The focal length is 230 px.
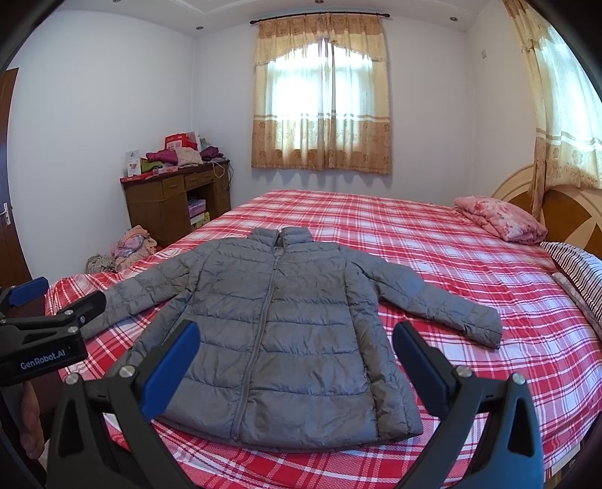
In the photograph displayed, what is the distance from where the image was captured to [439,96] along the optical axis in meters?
1.61

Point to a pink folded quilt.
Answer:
(500,220)

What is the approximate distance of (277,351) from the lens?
1.158ft

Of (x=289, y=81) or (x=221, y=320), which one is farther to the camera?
(x=289, y=81)

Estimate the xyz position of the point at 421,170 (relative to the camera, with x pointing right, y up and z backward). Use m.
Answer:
(1.330, 0.901, -2.045)

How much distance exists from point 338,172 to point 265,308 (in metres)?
2.21

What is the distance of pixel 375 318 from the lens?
1.335 ft

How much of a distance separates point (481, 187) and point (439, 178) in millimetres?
499

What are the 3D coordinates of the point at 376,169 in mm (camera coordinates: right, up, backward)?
(842, 899, -2157)

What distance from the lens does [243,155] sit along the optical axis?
2.51 meters

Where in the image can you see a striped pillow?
(579, 267)

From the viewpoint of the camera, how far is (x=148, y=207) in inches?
67.53

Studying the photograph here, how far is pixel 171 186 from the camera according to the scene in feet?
5.68

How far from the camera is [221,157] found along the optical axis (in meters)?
2.44

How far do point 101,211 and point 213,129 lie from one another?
1.66 metres

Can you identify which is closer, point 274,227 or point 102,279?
point 102,279

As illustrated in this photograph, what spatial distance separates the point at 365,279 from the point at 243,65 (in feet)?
9.41

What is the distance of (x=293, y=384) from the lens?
297mm

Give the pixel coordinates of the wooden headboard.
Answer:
(564, 211)

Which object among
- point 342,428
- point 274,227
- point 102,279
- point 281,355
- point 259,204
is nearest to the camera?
point 342,428
